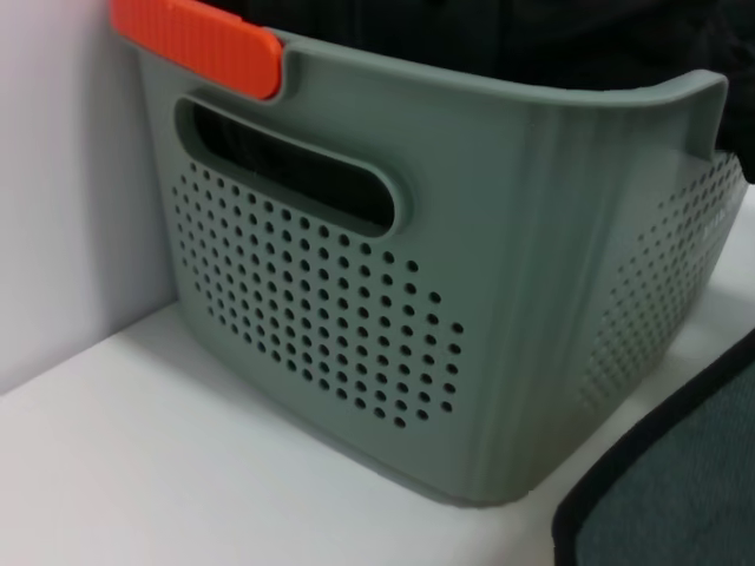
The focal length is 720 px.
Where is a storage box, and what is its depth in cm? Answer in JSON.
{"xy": [472, 295], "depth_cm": 26.3}
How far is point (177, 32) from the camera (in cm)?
26.8
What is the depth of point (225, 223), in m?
0.338
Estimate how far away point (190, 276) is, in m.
0.384
